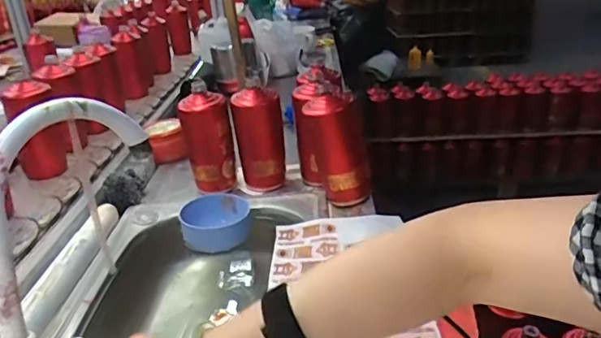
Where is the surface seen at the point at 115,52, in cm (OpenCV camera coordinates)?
(-48.5, -30.6, 130.8)

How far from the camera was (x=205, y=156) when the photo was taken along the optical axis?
0.863m

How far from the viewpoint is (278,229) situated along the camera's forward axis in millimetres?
762

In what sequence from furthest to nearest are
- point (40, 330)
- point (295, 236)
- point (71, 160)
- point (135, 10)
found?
point (135, 10), point (71, 160), point (295, 236), point (40, 330)

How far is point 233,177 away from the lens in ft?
2.984

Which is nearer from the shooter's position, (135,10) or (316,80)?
(316,80)

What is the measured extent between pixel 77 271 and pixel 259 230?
0.288 metres

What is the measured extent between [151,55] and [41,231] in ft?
3.029

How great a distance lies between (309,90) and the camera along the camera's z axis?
817 mm

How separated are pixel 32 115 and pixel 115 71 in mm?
932

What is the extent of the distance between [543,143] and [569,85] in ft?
1.016

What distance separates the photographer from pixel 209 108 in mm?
843

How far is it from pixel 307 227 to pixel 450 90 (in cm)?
153.2

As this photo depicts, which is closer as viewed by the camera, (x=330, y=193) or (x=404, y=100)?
(x=330, y=193)

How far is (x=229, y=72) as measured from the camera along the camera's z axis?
1450mm

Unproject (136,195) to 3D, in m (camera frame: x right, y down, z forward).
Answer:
(-0.292, 0.047, 0.888)

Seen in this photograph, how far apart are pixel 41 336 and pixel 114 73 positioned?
0.862 m

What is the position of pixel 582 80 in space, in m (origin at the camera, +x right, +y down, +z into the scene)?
(1.298, -0.405, 2.290)

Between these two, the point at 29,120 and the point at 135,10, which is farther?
the point at 135,10

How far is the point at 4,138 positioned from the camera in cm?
42.8

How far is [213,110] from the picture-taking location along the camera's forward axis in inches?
33.29

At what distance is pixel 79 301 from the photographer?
0.650 metres

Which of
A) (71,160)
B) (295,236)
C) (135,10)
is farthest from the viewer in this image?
(135,10)
